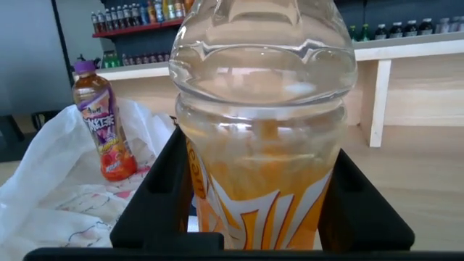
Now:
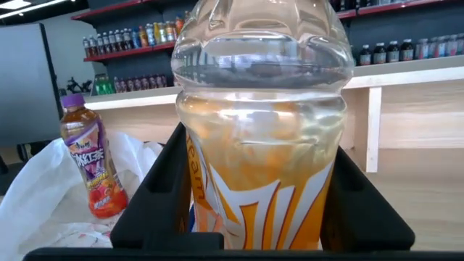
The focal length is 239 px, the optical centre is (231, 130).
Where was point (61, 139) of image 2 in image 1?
[73, 105]
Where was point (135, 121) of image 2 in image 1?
[144, 94]
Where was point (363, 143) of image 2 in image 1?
[369, 118]
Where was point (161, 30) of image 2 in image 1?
[169, 6]
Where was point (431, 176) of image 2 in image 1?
[434, 151]
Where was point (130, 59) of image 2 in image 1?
[138, 36]
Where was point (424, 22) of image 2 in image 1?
out of view
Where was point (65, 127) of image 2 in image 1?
[77, 92]
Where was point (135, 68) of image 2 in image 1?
[143, 45]
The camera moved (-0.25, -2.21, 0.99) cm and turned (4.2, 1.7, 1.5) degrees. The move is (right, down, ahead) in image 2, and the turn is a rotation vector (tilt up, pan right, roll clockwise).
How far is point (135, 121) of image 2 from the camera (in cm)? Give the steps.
In image 1: (144, 94)
Lens distortion: small
Without the rotation = (144, 94) rotated by (-4.2, -1.7, -1.5) degrees = (136, 114)
Disparity in y = 114 − 121 = -7 px, too small to triangulate
Estimated depth ≈ 68.6 cm
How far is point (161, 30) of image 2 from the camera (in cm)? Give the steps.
In image 1: (169, 6)
Lens distortion: small
Without the rotation = (169, 6) rotated by (-4.2, -1.7, -1.5) degrees = (161, 28)
Disparity in y = 28 − 30 = -2 px, too small to triangulate
Estimated depth ≈ 178.9 cm
